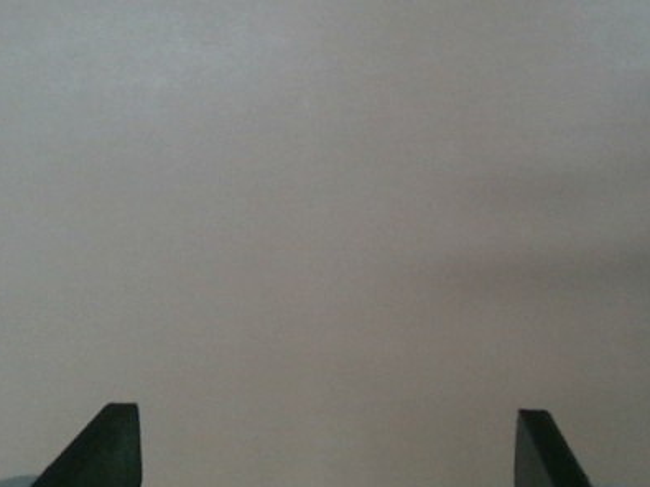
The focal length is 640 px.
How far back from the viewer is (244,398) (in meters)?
0.693

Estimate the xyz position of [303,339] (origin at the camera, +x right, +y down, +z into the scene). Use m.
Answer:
(-0.021, 0.099, 0.674)

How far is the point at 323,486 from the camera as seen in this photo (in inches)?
27.88

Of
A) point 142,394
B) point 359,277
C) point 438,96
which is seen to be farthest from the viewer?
point 142,394

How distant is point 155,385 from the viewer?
0.698 meters

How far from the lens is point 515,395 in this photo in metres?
0.669

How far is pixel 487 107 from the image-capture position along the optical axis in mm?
610

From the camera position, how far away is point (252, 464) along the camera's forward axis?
70.9 cm

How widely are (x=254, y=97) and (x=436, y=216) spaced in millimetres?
216

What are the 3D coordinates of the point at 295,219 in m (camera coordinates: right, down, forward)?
(-0.029, -0.025, 0.647)

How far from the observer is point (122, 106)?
63.8cm

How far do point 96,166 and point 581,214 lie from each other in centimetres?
49.1

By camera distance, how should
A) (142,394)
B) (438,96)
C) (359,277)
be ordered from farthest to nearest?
(142,394)
(359,277)
(438,96)

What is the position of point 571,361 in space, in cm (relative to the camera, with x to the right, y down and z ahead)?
(25.8, 12.3, 65.7)

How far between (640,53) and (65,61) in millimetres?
564

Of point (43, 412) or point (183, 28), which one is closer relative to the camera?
point (183, 28)

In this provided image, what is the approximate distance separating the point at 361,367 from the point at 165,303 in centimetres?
21.4

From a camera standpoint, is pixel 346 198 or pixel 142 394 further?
pixel 142 394

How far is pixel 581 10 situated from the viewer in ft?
1.916

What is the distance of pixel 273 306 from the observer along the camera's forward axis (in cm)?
66.9

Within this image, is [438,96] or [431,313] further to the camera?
[431,313]

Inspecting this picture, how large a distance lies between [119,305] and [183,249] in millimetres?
92

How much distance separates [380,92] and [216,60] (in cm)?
16.4
